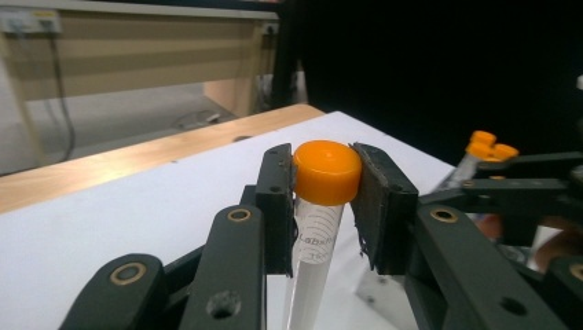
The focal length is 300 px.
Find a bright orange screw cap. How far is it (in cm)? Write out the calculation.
Position in the image: (330, 190)
Edge pixels: (297, 173), (359, 173)
Span in the image = 359 - 297 = 62 px
Actual span: about 1.7 cm
Depth = focal length * actual span / span in the image = 300 * 1.7 / 62 = 8.2 cm
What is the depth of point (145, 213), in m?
0.33
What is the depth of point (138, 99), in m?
2.14
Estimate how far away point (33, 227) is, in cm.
29.0
